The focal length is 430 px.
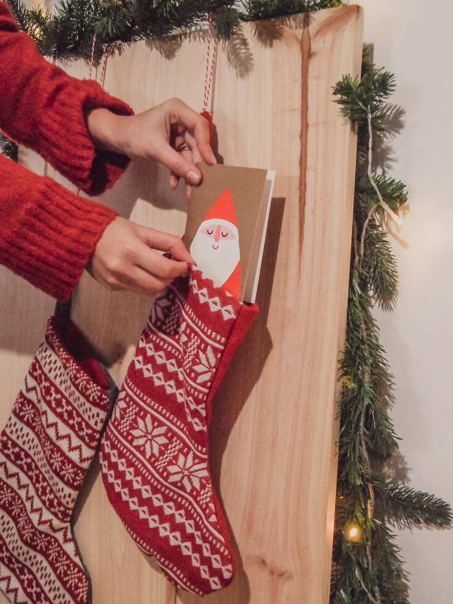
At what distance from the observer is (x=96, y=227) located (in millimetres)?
562

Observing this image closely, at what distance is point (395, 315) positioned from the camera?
2.27 feet

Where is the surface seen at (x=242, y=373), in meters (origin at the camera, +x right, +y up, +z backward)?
(0.03, -0.12, -0.70)

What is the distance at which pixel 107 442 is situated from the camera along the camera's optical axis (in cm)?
71

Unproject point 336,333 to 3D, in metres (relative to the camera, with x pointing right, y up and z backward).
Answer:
(0.16, -0.05, -0.64)

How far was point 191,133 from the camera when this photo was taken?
0.70m

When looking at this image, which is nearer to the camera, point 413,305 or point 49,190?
point 49,190

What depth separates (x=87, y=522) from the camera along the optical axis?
2.61 feet

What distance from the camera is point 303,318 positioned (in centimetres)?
66

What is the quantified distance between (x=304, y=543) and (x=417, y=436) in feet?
0.79

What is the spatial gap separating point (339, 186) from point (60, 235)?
40 cm

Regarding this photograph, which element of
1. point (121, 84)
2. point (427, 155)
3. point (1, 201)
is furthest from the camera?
point (121, 84)

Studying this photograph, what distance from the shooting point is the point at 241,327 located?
1.96 ft

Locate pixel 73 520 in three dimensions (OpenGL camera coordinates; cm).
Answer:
(-29, -41, -81)

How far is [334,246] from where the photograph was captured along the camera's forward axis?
2.11 feet

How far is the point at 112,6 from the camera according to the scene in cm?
75

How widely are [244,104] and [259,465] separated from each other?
58 centimetres

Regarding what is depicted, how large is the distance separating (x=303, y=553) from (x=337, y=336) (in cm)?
33

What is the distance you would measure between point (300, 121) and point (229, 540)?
0.64 meters

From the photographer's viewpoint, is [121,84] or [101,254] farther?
[121,84]

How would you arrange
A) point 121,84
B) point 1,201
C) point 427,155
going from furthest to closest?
point 121,84 → point 427,155 → point 1,201

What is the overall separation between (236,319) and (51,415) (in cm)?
40

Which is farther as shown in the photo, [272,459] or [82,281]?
[82,281]
